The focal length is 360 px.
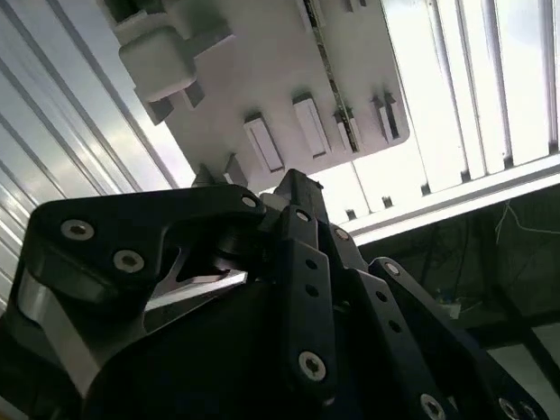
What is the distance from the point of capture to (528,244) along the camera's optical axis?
1374mm

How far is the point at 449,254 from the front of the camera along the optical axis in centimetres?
140.9

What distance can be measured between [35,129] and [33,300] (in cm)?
34.2

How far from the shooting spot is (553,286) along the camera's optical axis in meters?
1.479

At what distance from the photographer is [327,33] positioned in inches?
11.21

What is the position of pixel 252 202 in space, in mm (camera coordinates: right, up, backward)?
(-9, 3, -118)

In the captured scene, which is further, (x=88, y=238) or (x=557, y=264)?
(x=557, y=264)

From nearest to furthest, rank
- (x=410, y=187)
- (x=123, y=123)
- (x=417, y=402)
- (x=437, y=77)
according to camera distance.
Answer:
(x=417, y=402) < (x=437, y=77) < (x=123, y=123) < (x=410, y=187)

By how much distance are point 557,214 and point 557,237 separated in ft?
0.364

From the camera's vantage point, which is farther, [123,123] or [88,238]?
[123,123]

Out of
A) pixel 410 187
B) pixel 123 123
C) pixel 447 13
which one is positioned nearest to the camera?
pixel 447 13

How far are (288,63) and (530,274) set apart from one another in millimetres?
1582

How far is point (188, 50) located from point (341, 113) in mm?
166

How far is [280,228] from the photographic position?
114 mm

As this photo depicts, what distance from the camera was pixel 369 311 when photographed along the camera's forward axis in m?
0.088

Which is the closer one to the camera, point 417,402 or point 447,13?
point 417,402

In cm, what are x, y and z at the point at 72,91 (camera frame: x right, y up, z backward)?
(-19.1, 10.9, -32.4)

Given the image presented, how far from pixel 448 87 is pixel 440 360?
0.282m

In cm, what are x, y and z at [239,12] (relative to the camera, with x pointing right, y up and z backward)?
(-3.2, 15.6, -27.9)

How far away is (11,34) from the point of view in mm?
299

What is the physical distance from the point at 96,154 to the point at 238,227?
1.006 ft

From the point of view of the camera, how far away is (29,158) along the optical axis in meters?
0.361

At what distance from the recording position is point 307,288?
8.7 centimetres
